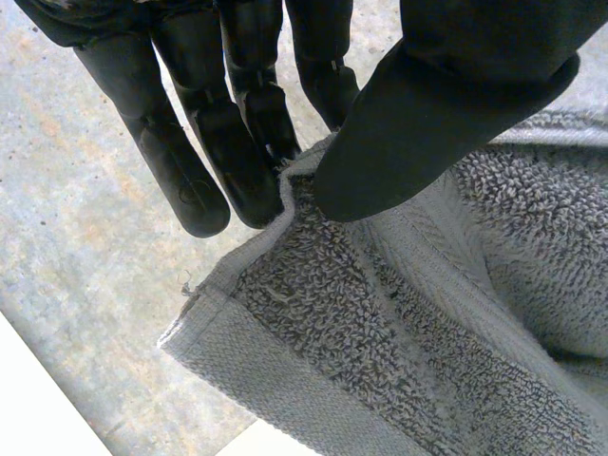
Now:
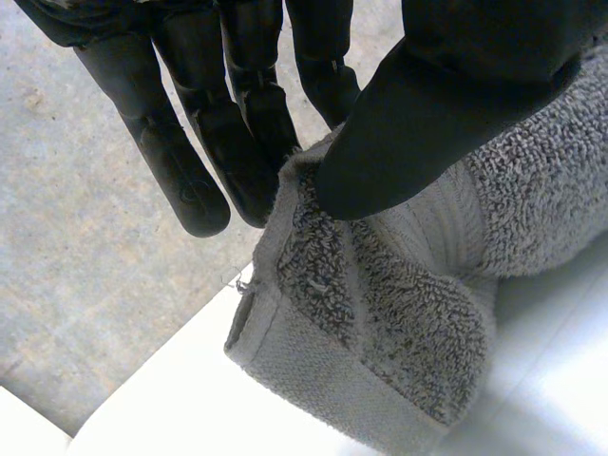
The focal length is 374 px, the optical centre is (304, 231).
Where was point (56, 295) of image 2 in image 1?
[161, 362]
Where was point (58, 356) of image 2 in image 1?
[155, 422]
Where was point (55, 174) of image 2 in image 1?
[176, 248]
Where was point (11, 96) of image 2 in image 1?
[152, 180]
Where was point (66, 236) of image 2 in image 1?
[177, 306]
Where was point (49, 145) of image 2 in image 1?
[175, 223]
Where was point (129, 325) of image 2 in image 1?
[222, 399]
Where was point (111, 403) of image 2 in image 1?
out of view
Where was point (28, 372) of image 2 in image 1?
[128, 435]
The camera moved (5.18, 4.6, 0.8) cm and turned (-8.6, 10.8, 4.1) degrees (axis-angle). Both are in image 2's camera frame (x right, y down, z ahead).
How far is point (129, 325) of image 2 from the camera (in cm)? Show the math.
Same point in image 1: (222, 399)
Lens distortion: small
Without the rotation = (222, 399) rotated by (8.6, -10.8, -4.1) degrees = (162, 350)
Shift in x = 162 - 129 = 33 px
Pixels from centre = 162 - 304 = -142 px
Depth = (focal length * move right - pixels from centre * move ahead) / shift = (374 * 5.18 - (-142) * 0.8) / 33 = (1937.32 - (-113.6)) / 33 = 2050.92 / 33 = 62.1 cm
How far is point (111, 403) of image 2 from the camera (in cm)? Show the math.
Same point in image 1: out of view, so can't triangulate
Estimated depth ≈ 56.6 cm
